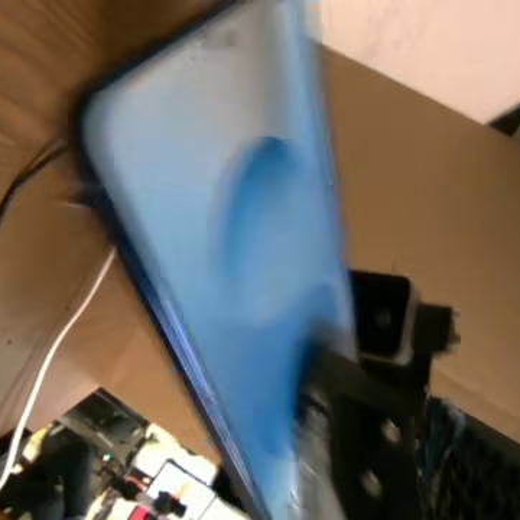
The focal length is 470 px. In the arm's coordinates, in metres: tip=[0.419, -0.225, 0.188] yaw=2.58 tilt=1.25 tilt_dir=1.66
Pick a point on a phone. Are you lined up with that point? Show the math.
Phone: pixel (240, 204)
Going straight down, the gripper lands: left of the picture
Error right in the picture ≈ 0.043 m
Error up in the picture ≈ 0.007 m
Picture right, in the arm's axes = (cos(yaw), sin(yaw)) = (cos(2.58), sin(2.58)) = (-0.846, 0.533)
Picture up, in the arm's axes = (-sin(yaw), cos(yaw)) = (-0.533, -0.846)
Move = error right × picture right + error up × picture up = 0.043 × (-0.846, 0.533) + 0.007 × (-0.533, -0.846) = (-0.040, 0.017) m
Goal = tip + move = (0.419, -0.225) + (-0.040, 0.017) = (0.379, -0.208) m
Length of the move = √((-0.040)² + 0.017²) = 0.043 m
Lined up (within 0.02 m)? 0.043 ≥ 0.02, so no
